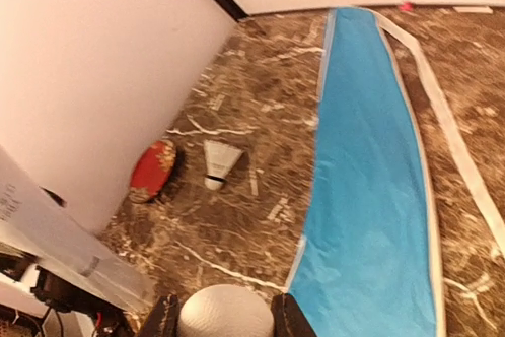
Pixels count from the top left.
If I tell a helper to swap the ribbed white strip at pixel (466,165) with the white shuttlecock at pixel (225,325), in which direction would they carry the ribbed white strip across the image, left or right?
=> left
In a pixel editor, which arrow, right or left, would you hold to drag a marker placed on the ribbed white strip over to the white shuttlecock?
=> left
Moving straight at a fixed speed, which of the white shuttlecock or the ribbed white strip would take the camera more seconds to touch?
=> the ribbed white strip
